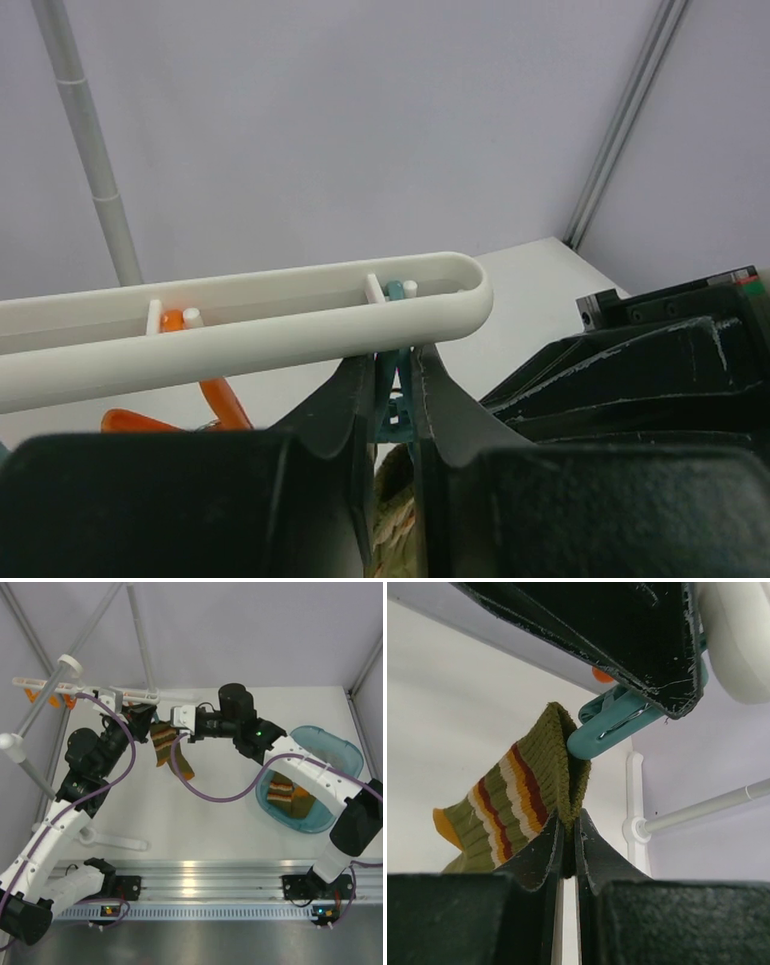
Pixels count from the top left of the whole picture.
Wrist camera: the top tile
The side of the gripper that the orange clip near (217,404) is on is the left.
The distance from the fingertips to the teal clip near (395,409) is 0.023 m.
In this image, the depth of the orange clip near (217,404) is roughly 0.136 m.
